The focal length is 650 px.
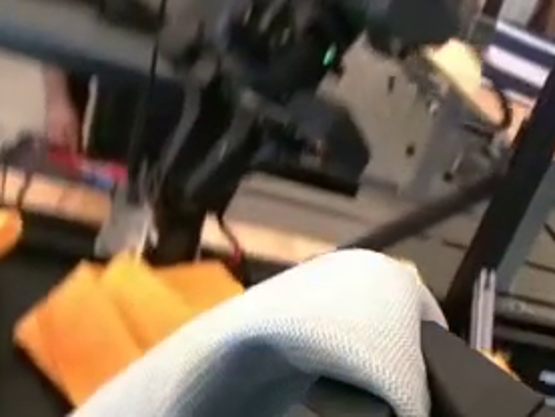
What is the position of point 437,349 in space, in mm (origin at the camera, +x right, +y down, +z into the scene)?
(23, 20, 89)

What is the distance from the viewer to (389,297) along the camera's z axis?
3.71 inches

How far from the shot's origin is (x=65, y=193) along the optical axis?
2.765 feet

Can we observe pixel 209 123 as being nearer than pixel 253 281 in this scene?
Yes

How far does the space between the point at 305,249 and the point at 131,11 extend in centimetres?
53.7

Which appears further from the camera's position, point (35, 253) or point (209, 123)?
point (35, 253)

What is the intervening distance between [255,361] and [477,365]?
30mm

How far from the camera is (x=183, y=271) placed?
2.406 feet

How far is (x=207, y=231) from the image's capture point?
84.9 centimetres

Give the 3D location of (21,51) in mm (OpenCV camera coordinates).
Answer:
(-370, -228, 993)

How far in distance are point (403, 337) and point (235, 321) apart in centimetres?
2.4

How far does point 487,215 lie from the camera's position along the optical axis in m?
0.75

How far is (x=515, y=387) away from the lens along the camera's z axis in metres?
0.07

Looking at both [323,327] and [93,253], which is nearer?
[323,327]

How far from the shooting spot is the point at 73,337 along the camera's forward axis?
596 millimetres

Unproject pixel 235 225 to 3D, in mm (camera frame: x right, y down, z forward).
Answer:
(-55, 24, 896)

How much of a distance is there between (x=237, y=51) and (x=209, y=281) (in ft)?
1.13

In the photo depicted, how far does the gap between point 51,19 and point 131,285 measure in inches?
22.58

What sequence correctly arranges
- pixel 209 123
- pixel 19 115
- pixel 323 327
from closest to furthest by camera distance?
pixel 323 327
pixel 209 123
pixel 19 115

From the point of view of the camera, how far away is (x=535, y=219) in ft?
8.37

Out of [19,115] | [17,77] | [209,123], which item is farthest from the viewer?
[17,77]

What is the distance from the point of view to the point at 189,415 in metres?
0.09

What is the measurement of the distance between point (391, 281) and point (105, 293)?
1.882ft
